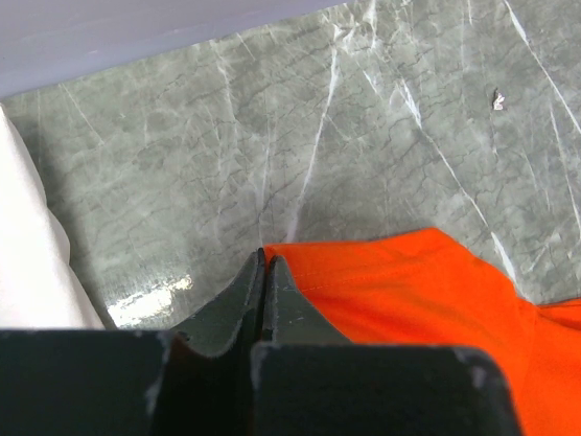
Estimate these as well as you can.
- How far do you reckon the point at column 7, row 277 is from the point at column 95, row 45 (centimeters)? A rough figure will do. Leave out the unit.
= 13
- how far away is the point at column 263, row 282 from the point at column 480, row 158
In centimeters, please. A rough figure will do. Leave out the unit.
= 20
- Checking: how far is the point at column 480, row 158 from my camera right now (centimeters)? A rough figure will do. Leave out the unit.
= 26
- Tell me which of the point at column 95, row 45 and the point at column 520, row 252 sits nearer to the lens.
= point at column 95, row 45
